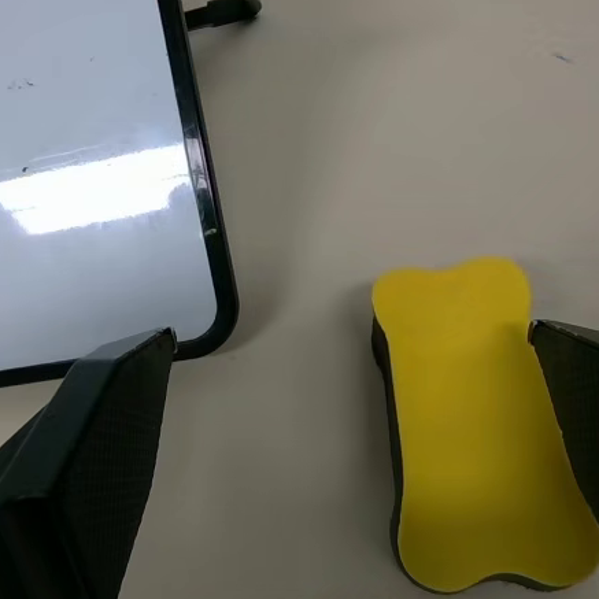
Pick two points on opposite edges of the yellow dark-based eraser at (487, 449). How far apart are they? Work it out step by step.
Real size ≈ 6.1 cm
Opposite edges: (469, 262), (500, 578)
Apparent size = √((500 - 469)² + (578 - 262)²) = 318 px
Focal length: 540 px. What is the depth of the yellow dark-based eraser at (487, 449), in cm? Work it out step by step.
Distance = focal length · real size / apparent size = 540 · 6.1 / 318 = 10.4 cm
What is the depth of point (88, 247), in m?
0.121
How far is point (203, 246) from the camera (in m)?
0.120
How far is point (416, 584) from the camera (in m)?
0.104
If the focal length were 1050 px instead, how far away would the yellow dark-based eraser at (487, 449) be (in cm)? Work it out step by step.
Distance = focal length · real size / apparent size = 1050 · 6.1 / 318 = 20.1 cm
